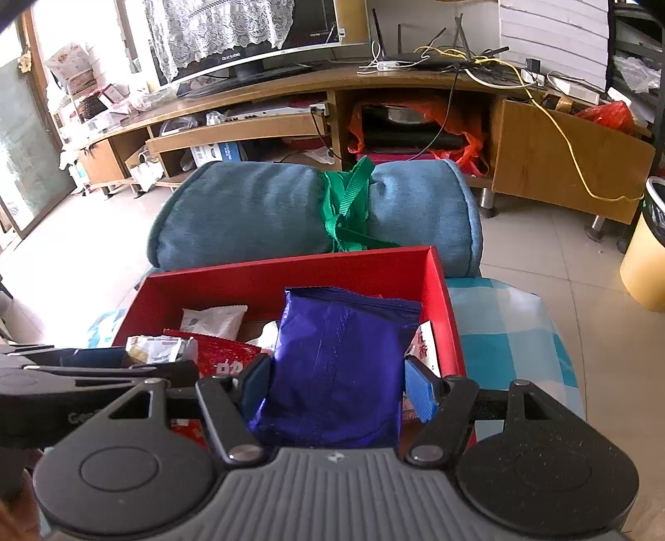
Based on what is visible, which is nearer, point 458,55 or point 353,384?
point 353,384

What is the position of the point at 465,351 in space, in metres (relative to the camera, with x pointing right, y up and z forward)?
(0.111, -0.053, 0.245)

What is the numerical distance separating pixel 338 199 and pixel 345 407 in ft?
0.797

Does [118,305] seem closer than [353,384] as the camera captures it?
No

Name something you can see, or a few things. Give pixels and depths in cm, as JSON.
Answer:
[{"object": "purple pack", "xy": [336, 362], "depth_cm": 13.4}, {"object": "checked cloth", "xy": [506, 333], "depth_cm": 24.8}, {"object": "red wrapper", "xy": [224, 353], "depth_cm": 22.0}]

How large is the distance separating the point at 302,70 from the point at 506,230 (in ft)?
2.519

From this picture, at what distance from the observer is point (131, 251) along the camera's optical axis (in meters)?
0.951

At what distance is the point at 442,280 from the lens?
0.208m

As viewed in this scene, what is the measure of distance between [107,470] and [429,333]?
225 millimetres

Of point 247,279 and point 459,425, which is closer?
point 459,425

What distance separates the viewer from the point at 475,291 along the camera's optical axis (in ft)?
0.932

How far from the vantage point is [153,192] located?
125.4 cm

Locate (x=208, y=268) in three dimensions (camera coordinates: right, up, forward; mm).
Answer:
(-117, 20, 267)

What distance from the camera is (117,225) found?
112.9 cm

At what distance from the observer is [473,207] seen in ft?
0.954

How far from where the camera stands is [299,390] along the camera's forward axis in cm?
12.9

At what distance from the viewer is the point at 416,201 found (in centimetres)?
30.6

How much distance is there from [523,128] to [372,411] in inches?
26.94
